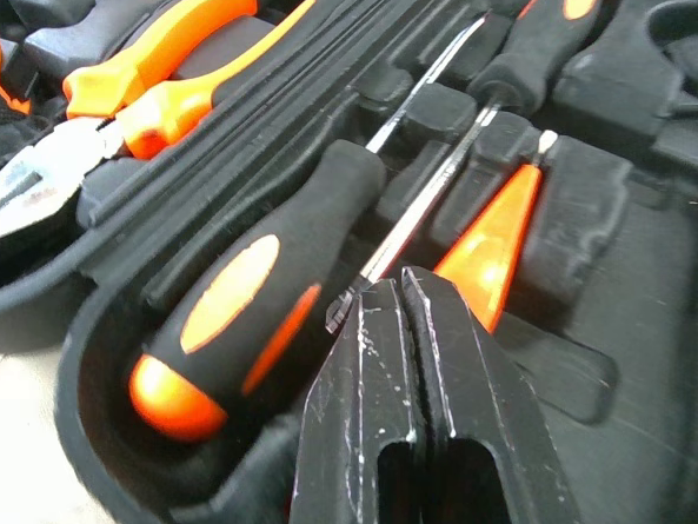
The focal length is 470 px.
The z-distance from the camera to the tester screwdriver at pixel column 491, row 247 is 11.4 centimetres.
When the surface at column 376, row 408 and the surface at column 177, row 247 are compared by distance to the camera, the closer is the surface at column 376, row 408.
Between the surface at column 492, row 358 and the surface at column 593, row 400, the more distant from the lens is the surface at column 593, row 400.
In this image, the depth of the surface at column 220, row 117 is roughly 12.7 centimetres.
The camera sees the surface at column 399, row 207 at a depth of 12.5 centimetres.
